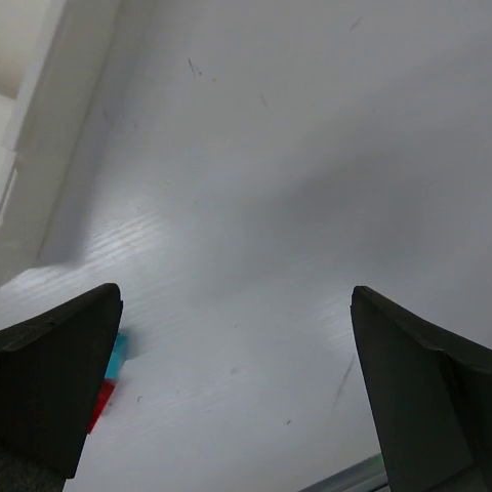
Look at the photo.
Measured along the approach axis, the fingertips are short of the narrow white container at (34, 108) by 3.9 in.
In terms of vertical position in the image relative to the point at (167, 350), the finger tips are further up.
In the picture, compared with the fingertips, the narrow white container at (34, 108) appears higher.
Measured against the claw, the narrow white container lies left.
